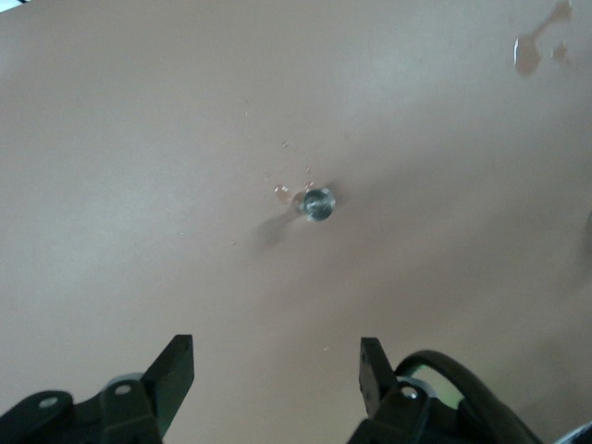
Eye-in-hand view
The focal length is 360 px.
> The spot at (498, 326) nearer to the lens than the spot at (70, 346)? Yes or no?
no
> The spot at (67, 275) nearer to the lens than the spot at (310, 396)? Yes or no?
yes
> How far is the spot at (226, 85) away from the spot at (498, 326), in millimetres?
701 mm
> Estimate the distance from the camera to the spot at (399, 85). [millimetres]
649 mm
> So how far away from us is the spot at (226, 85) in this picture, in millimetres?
600 mm
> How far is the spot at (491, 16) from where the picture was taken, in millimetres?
666 mm
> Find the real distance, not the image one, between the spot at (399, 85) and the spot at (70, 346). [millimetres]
729 mm
